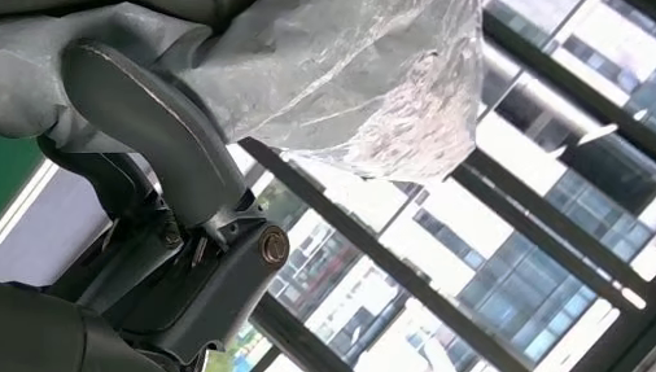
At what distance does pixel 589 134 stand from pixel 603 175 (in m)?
0.21

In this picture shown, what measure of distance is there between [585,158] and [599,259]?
48.3 centimetres

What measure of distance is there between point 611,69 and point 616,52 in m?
0.08

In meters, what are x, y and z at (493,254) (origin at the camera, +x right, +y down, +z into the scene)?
(0.795, 0.337, 2.852)

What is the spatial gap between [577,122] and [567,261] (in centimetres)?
67.2

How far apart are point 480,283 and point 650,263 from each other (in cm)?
73.1

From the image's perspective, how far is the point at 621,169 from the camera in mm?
2814

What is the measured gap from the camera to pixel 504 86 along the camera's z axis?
293.3 centimetres

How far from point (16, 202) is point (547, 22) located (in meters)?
2.77

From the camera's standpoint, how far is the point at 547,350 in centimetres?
272.6

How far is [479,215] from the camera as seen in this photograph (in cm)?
288.9

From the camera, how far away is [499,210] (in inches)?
113.23

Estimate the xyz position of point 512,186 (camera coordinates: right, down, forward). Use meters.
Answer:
(0.894, 0.000, 2.882)

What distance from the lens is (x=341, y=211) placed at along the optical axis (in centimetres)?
297.9

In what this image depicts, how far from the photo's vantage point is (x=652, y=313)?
2.65 metres

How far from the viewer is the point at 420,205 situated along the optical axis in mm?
2943

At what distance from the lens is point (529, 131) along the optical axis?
2892 mm

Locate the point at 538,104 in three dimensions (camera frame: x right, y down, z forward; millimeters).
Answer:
(1022, -402, 2898)
